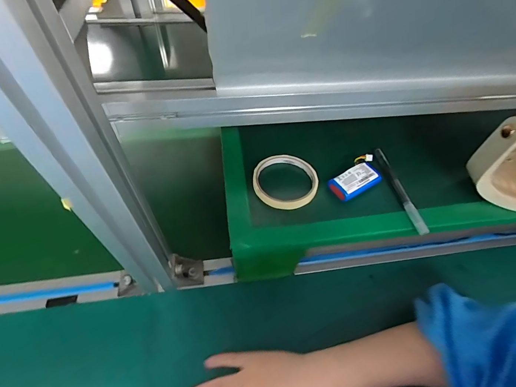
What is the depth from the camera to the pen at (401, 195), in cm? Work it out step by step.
Edge pixels: (374, 149), (425, 234)
True size across the view ≈ 13.9 cm
Apparent size = sqrt((425 - 374)^2 + (234 - 149)^2) = 99 px
Focal length ≈ 280 px
Distance = focal length * true size / apparent size = 280 * 13.9 / 99 = 39.3 cm
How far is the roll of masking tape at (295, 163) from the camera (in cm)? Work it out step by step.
Edge pixels: (252, 182), (318, 182)
True size across the view ≈ 9.0 cm
Apparent size = 318 - 252 = 66 px
Distance = focal length * true size / apparent size = 280 * 9.0 / 66 = 38.2 cm
